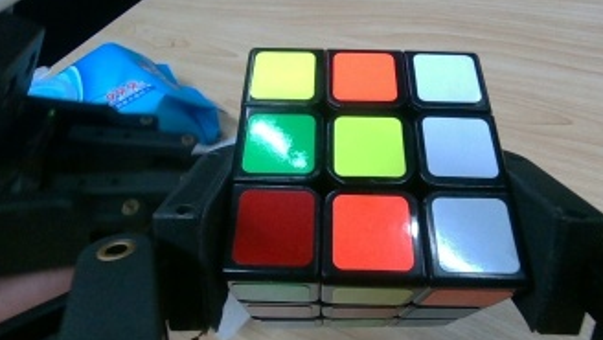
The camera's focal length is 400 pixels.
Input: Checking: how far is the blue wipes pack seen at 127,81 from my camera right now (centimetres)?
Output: Roughly 26.4 cm.
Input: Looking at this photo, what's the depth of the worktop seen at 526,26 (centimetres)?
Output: Roughly 28.9 cm.
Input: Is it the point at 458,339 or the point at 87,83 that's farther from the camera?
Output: The point at 87,83.
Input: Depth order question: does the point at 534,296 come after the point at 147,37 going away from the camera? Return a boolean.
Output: False
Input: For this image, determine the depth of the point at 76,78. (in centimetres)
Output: Roughly 27.6 cm.
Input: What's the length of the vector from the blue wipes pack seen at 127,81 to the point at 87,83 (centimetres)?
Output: Roughly 2.9 cm.
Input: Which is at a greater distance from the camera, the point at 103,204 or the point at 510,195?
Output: The point at 103,204.
